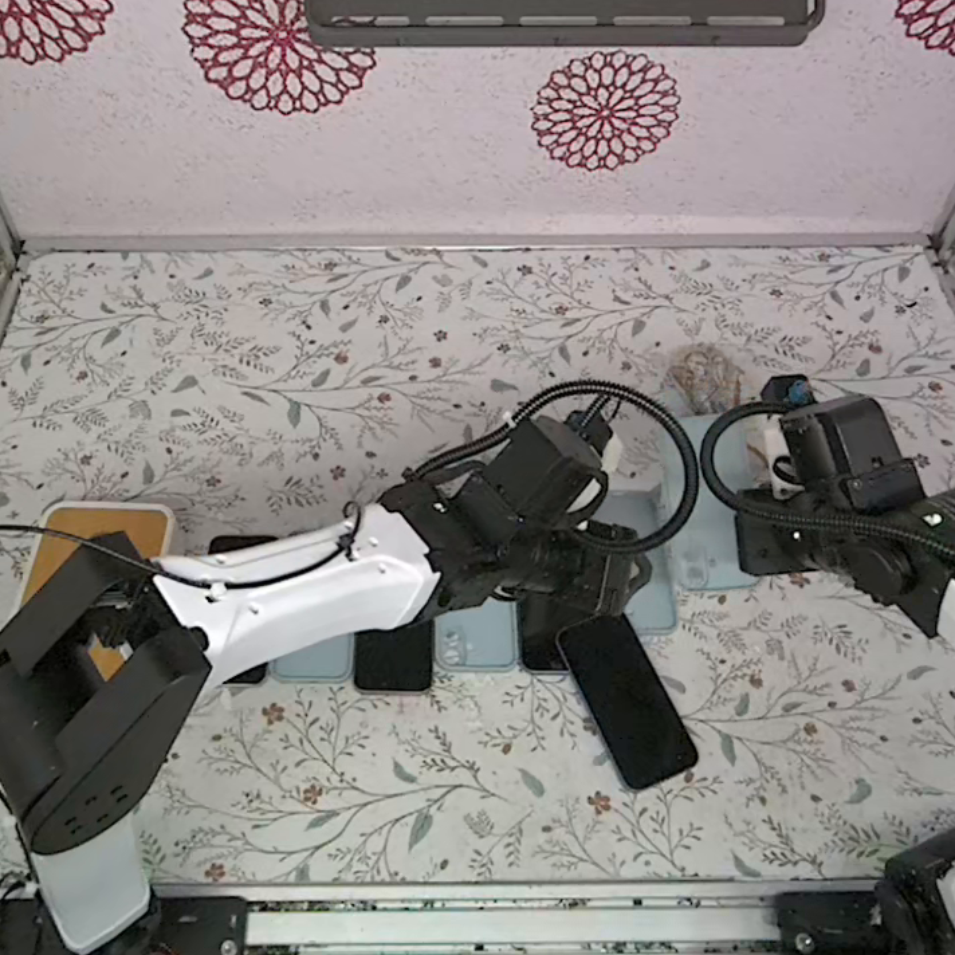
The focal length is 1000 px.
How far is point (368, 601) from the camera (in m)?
0.577
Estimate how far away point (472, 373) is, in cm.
111.7
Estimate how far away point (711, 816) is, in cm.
82.4
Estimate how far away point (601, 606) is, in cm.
73.8
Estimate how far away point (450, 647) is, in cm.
91.5
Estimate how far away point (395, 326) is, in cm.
115.8
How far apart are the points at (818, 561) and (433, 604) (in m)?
0.271
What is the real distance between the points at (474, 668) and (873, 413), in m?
0.435
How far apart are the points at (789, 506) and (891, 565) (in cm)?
15.7
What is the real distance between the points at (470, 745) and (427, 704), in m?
0.051
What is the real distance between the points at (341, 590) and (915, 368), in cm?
82.5
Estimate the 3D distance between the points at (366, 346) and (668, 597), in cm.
42.7
